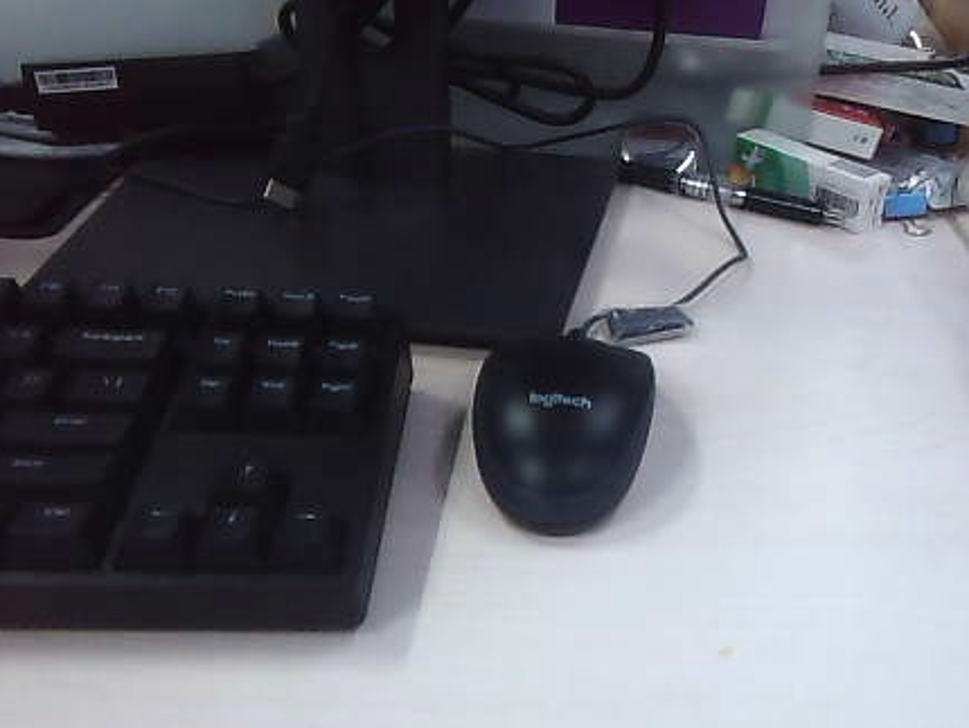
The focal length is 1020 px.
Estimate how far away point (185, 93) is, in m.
0.534
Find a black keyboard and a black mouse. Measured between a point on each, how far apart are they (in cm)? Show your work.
Black keyboard: pixel (104, 447), depth: about 29.7 cm
Black mouse: pixel (559, 429), depth: about 32.6 cm
Gap in the image plane: about 13.1 cm
Depth gap = 32.6 - 29.7 = 2.9 cm
Straight-line distance = sqrt(gap in the image plane^2 + depth gap^2) = sqrt(13.1^2 + 2.9^2) = 13.4 cm
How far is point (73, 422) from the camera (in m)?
0.303
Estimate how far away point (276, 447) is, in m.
0.314
